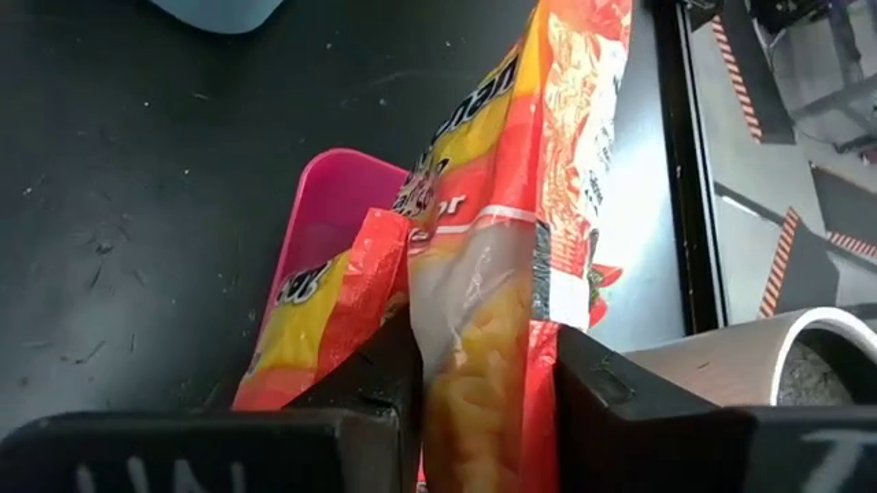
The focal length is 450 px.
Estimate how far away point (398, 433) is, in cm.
6.1
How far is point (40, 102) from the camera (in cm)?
18.5
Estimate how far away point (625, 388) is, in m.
0.06
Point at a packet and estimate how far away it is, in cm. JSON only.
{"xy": [500, 193], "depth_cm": 7.9}
